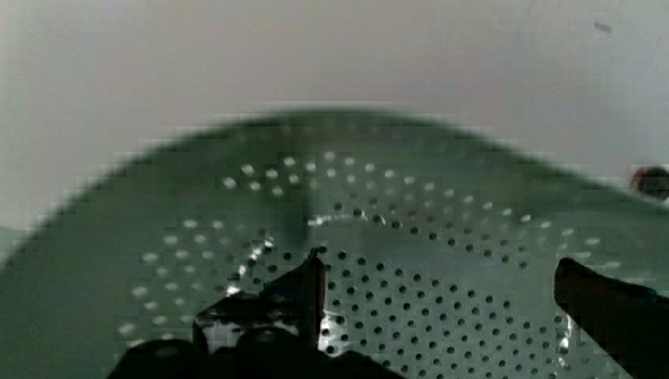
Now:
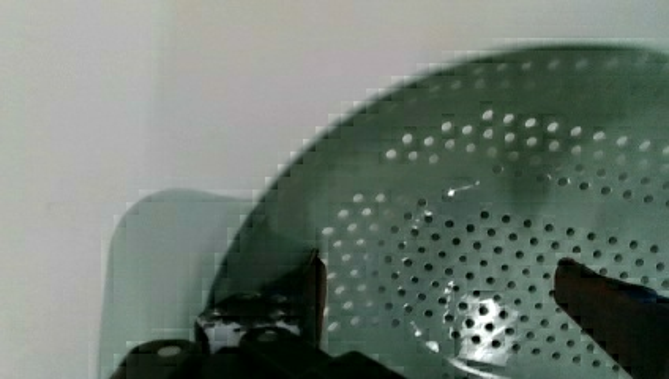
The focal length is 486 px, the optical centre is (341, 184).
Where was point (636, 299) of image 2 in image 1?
on the gripper
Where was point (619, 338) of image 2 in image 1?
on the gripper
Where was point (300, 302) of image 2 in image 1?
on the gripper
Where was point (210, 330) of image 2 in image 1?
on the gripper
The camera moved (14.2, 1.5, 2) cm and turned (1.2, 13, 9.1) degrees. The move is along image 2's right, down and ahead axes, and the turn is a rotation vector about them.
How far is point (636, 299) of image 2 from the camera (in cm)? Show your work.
In image 1: it moves with the camera, so can't triangulate
Depth by eye ≈ 12.7 cm
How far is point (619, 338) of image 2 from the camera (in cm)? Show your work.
In image 1: it moves with the camera, so can't triangulate
Depth by eye ≈ 13.4 cm
